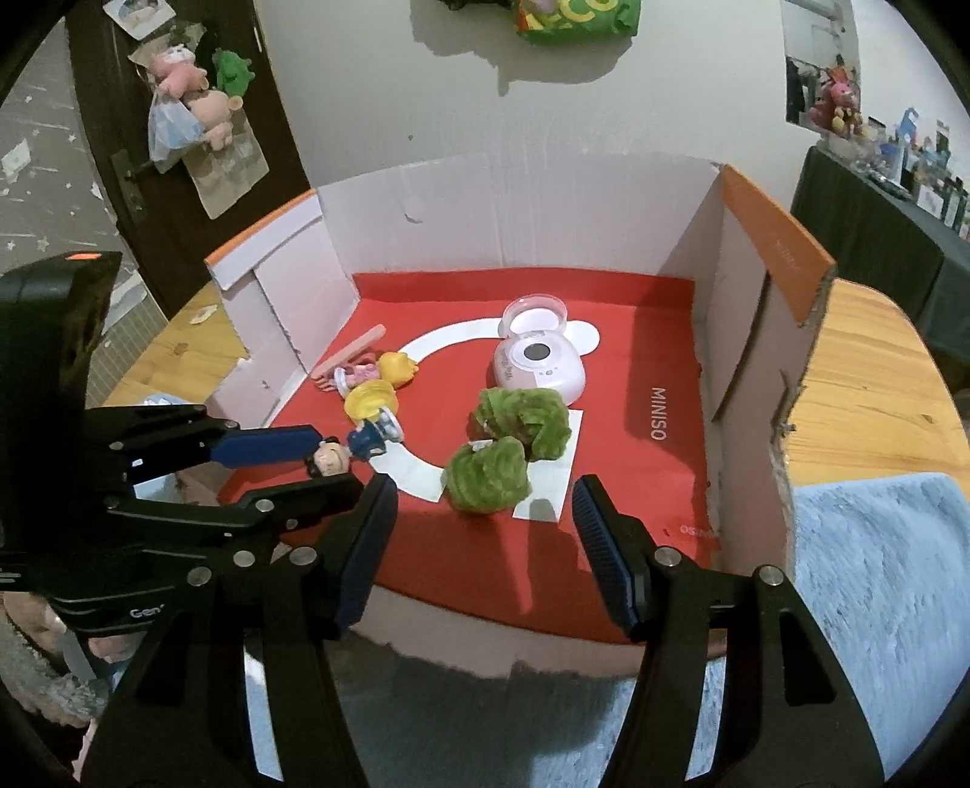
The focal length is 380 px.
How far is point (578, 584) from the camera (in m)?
0.13
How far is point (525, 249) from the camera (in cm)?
23.3
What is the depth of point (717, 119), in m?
0.71
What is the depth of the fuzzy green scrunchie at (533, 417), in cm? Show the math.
Physical size: about 4.0 cm
Edges: (478, 423), (568, 423)
Size in pixels = 568 - 478 = 90 px
Depth = focal length * physical size / size in pixels = 380 * 4.0 / 90 = 16.9 cm
